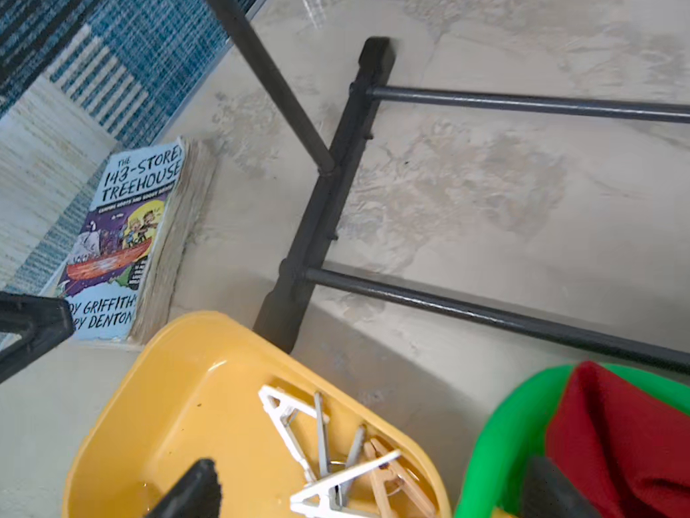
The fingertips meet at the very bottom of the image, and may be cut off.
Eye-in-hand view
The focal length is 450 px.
The end effector reaches the white clothespin at x=320, y=509 with its fingertips after moving 3.3cm to the left, 19.1cm down and 12.4cm forward.
